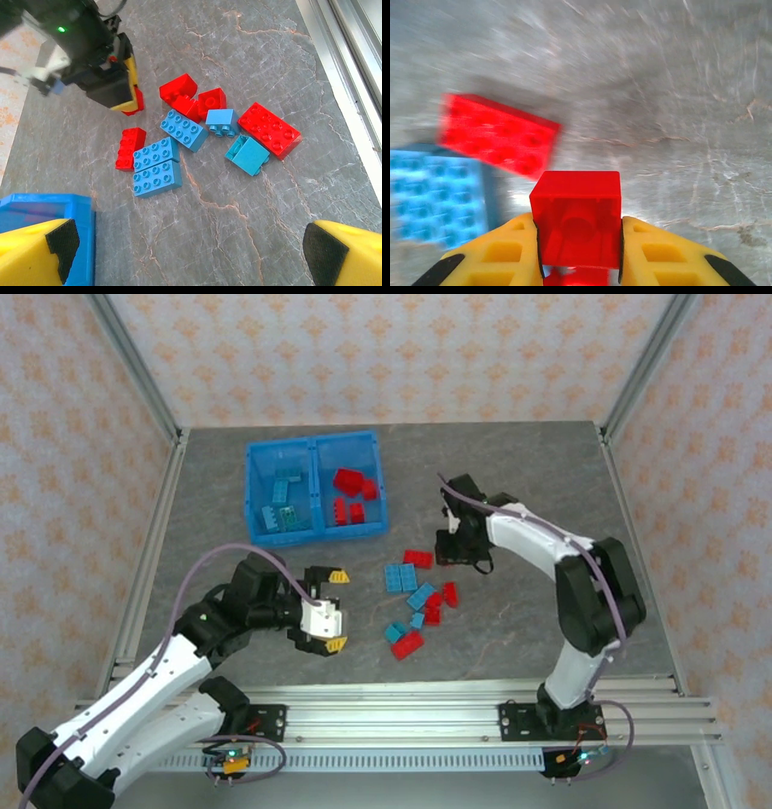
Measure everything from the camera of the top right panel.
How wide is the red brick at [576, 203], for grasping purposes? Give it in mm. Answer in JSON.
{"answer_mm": 29}

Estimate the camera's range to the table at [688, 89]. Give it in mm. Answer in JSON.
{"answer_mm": 122}

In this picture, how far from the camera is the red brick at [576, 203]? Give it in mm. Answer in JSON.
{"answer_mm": 74}

